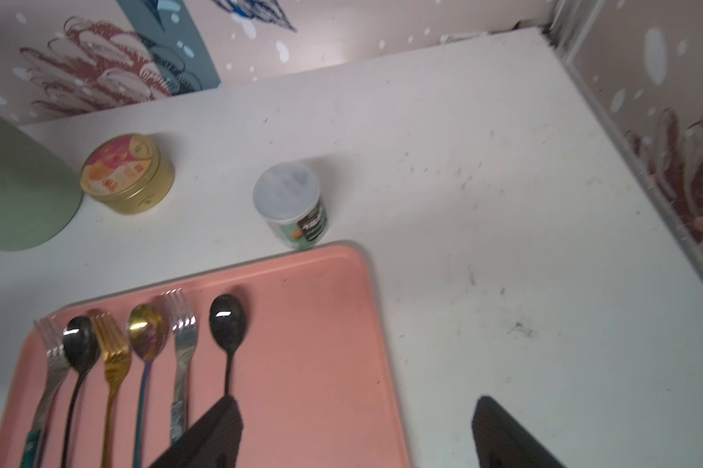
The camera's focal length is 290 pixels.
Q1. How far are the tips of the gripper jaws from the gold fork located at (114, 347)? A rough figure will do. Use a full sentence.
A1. From the fingertips, the distance to the gold fork located at (114, 347) comes to 34 cm.

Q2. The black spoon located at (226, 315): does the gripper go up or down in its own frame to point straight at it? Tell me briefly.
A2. Move down.

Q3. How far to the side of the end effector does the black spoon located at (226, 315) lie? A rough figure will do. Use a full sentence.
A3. Compared with the fingertips, the black spoon located at (226, 315) sits off to the side by 14 cm to the left.

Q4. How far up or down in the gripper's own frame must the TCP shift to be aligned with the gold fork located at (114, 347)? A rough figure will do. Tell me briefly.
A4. Move the gripper 14 cm down.

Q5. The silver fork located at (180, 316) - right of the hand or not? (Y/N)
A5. N

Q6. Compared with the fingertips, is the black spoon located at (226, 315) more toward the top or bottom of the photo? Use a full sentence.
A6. The black spoon located at (226, 315) is nearer the top of the photo than the fingertips.

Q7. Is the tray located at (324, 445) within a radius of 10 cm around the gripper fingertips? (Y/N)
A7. N

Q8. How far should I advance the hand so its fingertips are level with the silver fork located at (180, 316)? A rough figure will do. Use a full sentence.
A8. The along-axis distance from the fingertips to the silver fork located at (180, 316) works out to 19 cm.

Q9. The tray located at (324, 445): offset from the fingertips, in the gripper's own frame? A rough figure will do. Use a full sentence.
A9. It's 3 cm to the left, 18 cm down and 10 cm forward.

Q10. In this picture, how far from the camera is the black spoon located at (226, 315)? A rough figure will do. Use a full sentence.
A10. The distance from the camera to the black spoon located at (226, 315) is 30 cm.

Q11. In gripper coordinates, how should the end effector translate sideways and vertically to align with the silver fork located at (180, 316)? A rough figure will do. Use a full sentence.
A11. Move the gripper 20 cm to the left and 12 cm down.

